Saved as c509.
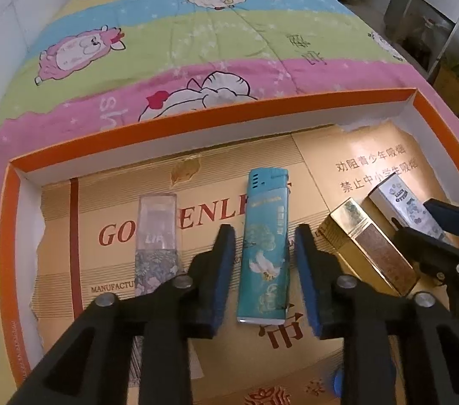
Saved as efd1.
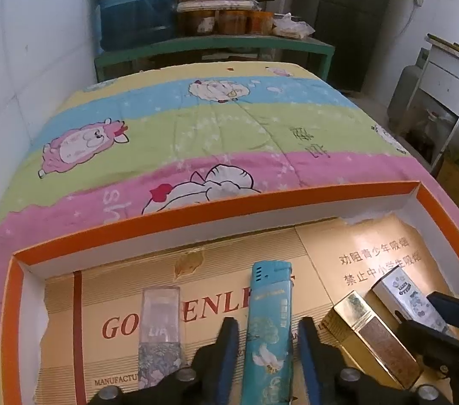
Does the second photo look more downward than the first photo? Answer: No
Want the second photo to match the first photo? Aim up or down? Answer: Down
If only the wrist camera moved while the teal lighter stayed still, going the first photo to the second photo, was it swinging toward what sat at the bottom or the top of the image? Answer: The top
